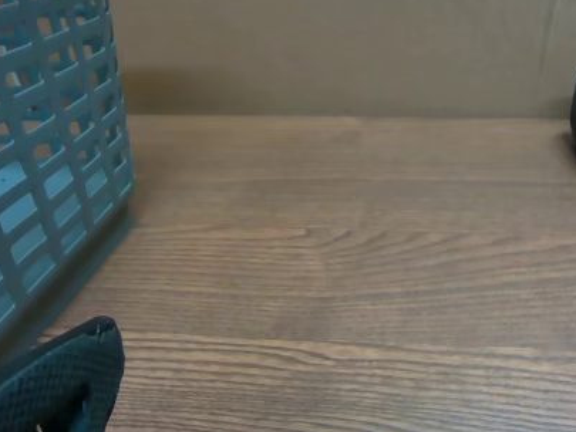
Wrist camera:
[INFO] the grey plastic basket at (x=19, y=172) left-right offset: Left by 19.9 centimetres
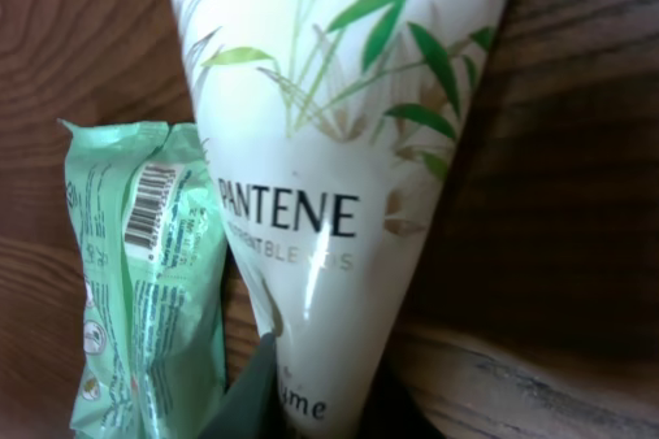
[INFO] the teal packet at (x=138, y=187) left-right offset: Left by 5.5 centimetres
